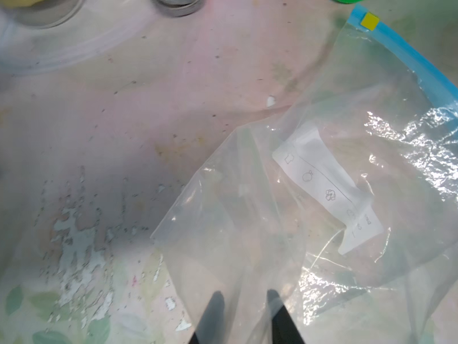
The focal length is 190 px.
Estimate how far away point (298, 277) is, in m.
0.189
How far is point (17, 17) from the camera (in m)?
0.191
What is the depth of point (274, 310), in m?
0.077
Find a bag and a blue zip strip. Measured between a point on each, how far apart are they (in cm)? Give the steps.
Bag: at (345, 202), depth ≈ 18.8 cm
Blue zip strip: at (383, 33), depth ≈ 18.7 cm
Gap across the image ≈ 15.7 cm
Depth gap = 18.8 − 18.7 = 0.1 cm
Distance = √(gap across the image² + depth gap²) = √(15.7² + 0.1²) = 15.7 cm
